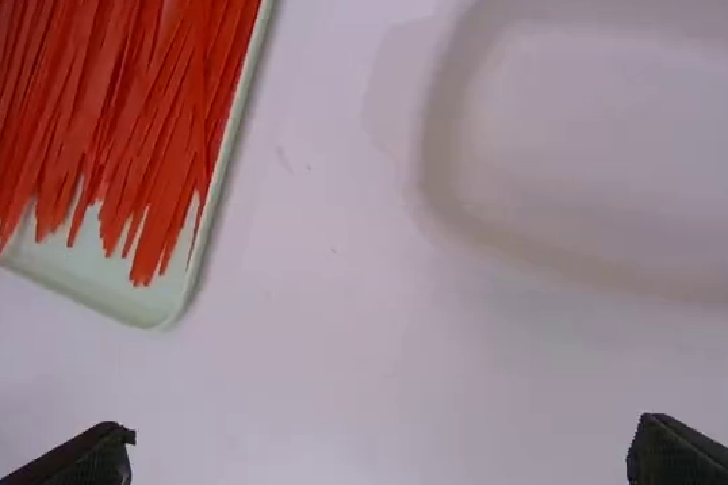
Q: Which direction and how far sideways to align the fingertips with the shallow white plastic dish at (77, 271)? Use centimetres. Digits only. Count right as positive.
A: -20.1
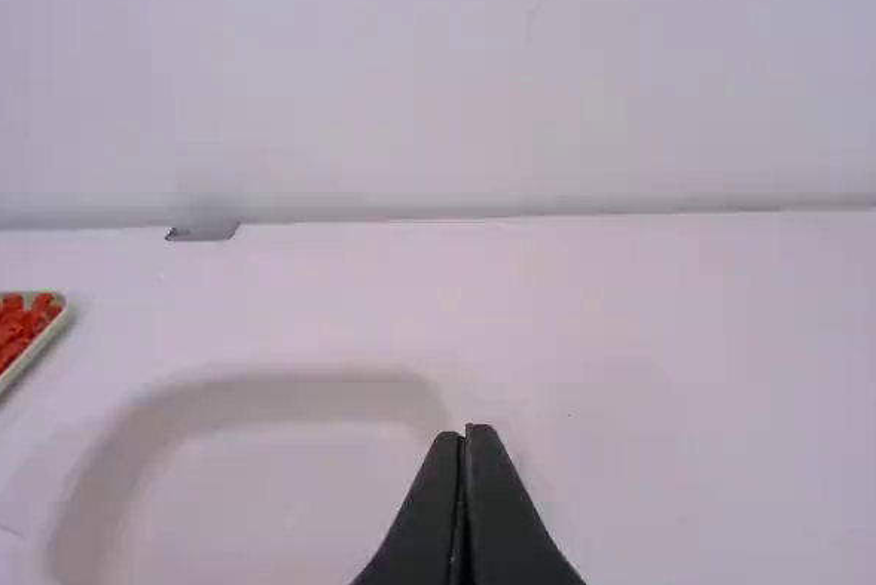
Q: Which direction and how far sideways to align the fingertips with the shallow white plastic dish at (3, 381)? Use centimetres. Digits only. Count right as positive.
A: -29.9
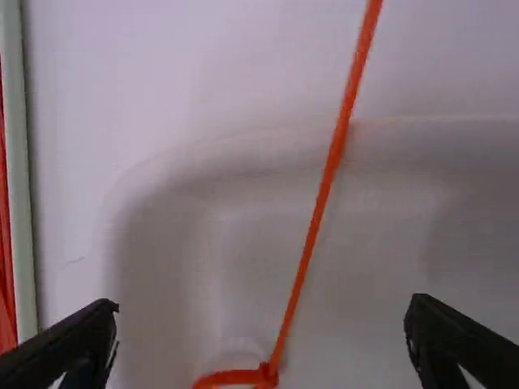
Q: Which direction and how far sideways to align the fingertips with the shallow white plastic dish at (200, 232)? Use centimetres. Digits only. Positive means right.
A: -2.9
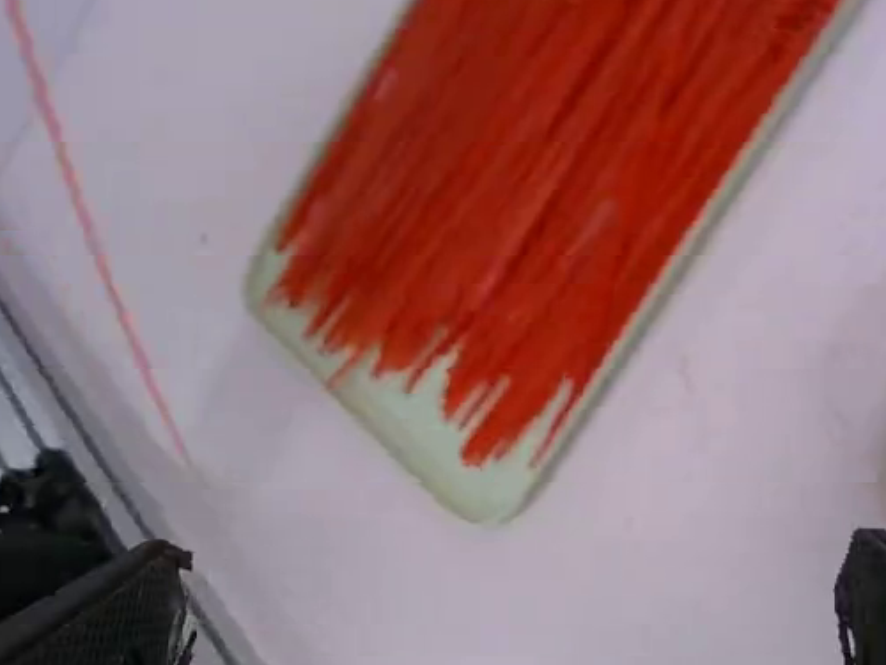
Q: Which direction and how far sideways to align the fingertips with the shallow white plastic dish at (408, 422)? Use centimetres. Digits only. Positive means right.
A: -6.1
